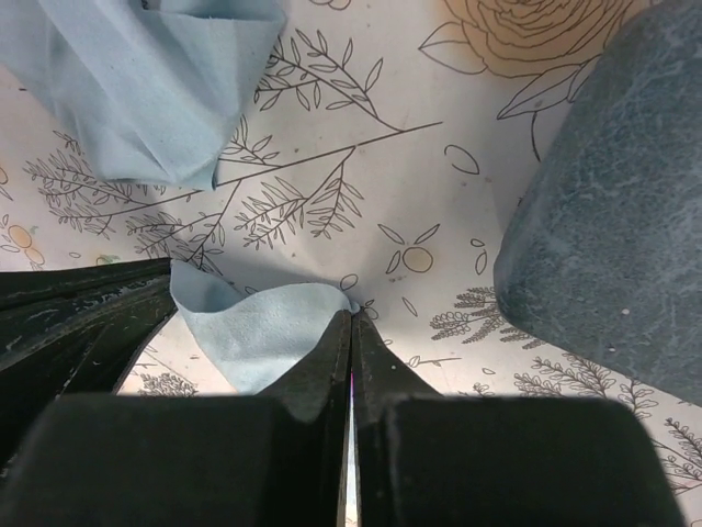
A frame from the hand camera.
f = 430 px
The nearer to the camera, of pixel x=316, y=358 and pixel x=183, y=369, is pixel x=316, y=358.
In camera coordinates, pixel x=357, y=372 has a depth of 94 millimeters.
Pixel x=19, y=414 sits 114 millimeters from the camera.
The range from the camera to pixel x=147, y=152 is 124 millimeters.
